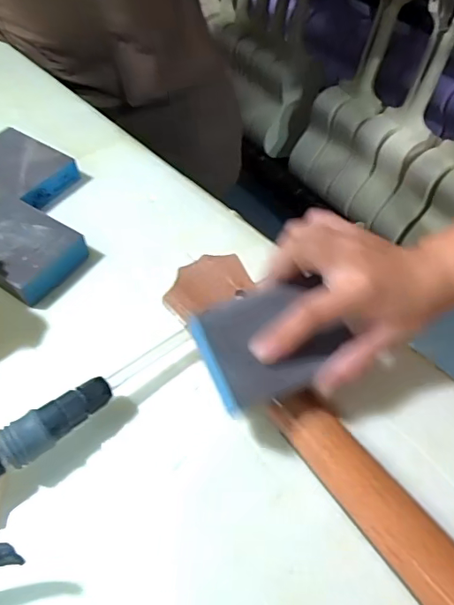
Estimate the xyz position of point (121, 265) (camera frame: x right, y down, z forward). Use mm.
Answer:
(-93, -34, 449)

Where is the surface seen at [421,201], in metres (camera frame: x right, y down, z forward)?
(0.421, -0.220, 1.086)

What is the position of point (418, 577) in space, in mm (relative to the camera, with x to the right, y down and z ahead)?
(107, 153, 293)

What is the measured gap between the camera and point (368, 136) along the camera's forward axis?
117.4cm

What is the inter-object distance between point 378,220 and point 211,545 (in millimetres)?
952

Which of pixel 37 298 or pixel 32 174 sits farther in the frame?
pixel 32 174

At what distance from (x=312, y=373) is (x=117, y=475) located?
14.2 centimetres

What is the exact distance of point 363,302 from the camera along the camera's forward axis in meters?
0.32

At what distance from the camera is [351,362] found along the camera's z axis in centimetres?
33.7

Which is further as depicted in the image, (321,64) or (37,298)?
(321,64)

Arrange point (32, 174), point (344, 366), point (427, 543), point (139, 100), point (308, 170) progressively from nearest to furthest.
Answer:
point (427, 543)
point (344, 366)
point (32, 174)
point (139, 100)
point (308, 170)

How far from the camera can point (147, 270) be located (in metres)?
0.45

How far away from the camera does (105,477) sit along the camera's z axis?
1.110ft

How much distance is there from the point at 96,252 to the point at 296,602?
30.5 cm

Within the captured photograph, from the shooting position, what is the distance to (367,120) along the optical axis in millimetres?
1167

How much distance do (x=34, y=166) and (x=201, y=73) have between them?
0.37 metres

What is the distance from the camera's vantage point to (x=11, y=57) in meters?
0.67

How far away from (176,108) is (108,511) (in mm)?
601

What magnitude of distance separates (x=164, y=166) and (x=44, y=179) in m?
0.12

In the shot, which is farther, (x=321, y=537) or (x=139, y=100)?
(x=139, y=100)

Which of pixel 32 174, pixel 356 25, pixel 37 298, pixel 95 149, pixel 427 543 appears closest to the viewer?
pixel 427 543

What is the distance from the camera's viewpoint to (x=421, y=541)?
0.979ft

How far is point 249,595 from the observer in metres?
0.30
